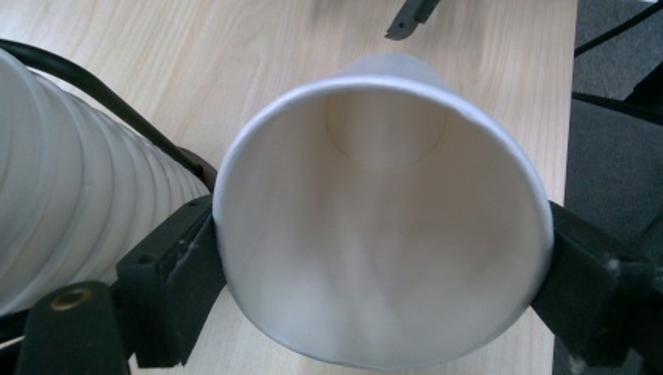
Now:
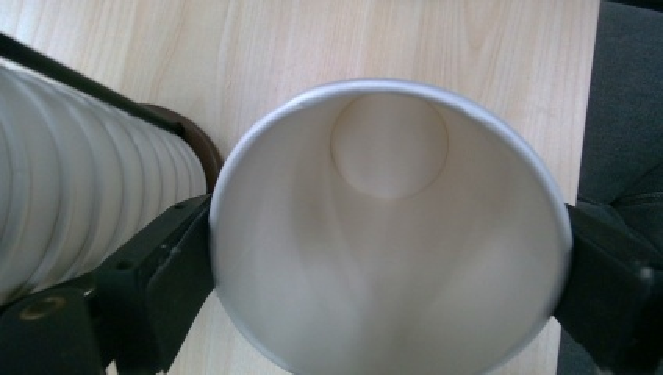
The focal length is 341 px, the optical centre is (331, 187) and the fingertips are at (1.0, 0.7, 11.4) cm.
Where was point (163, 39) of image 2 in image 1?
[194, 92]
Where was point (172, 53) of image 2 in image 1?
[201, 105]
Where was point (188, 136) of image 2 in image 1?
[206, 178]
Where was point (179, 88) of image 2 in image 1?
[202, 135]
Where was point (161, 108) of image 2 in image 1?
[184, 150]
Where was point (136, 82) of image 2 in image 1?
[164, 126]
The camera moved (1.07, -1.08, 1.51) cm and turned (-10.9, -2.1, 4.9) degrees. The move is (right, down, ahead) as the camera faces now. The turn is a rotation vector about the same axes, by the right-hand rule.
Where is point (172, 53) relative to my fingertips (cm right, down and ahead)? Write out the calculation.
Same point in image 1: (201, 105)
Lens distortion: small
With the camera's turn undone = (201, 105) rotated by (10.9, 2.1, -4.9) degrees = (198, 46)
Shift in x = 198 - 172 = 26 px
Pixels from centre = 198 - 331 = -133 px
Depth = (focal length * move right - pixels from centre * move ahead) / shift = (341 * 1.07 - (-133) * 1.51) / 26 = (364.87 - (-200.83)) / 26 = 565.7 / 26 = 21.8 cm
Right of the camera: about -10.3 cm
Down from the camera: about -8.7 cm
Offset = (right, down, depth) - fingertips = (-10.3, -8.7, 21.8) - (1.0, 0.7, 11.4) = (-11.3, -9.4, 10.4) cm
Would the fingertips close on that exact spot? no
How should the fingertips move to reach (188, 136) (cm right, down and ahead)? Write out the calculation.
Same point in image 1: (206, 178)
Lens distortion: small
With the camera's turn undone = (206, 178) rotated by (10.9, 2.1, -4.9) degrees = (215, 123)
Shift in x = 215 - 188 = 27 px
Pixels from centre = 215 - 331 = -116 px
Depth = (focal length * move right - pixels from centre * move ahead) / shift = (341 * 1.07 - (-116) * 1.51) / 27 = (364.87 - (-175.16)) / 27 = 540.03 / 27 = 20.0 cm
Right of the camera = (x - centre x) * depth / focal length = (188 - 331) * 20.0 / 341 = -8.4 cm
Down from the camera = (y - centre y) * depth / focal length = (136 - 187) * 20.0 / 341 = -3.0 cm
Offset = (right, down, depth) - fingertips = (-8.4, -3.0, 20.0) - (1.0, 0.7, 11.4) = (-9.4, -3.7, 8.6) cm
Would the fingertips close on that exact spot? no
